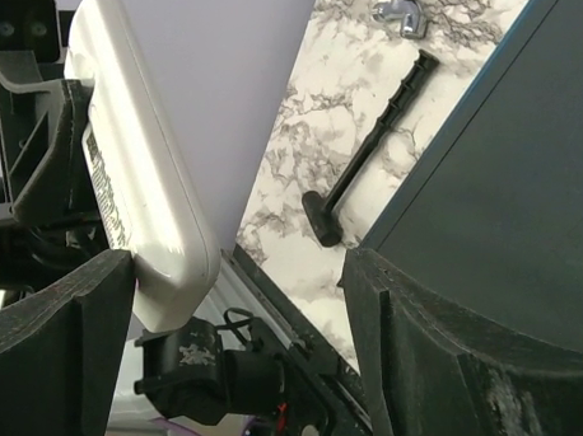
Question: distance from the spot at <449, 206> to the spot at <17, 285>?
A) 29 centimetres B) 50 centimetres
Answer: A

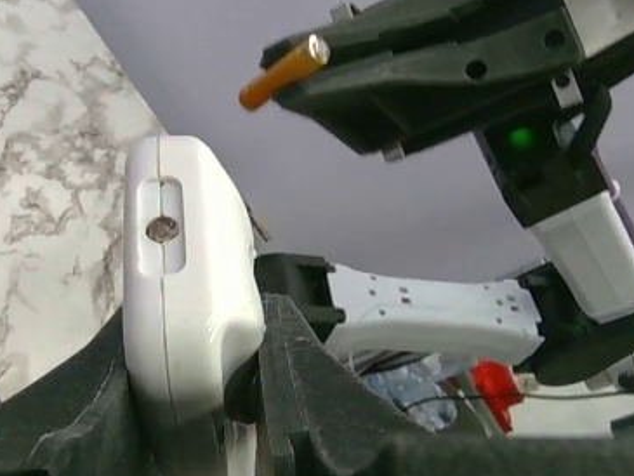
Question: distance from the spot at <610, 124> to the spot at <23, 63>?
A) 60 centimetres B) 112 centimetres C) 209 centimetres
Answer: A

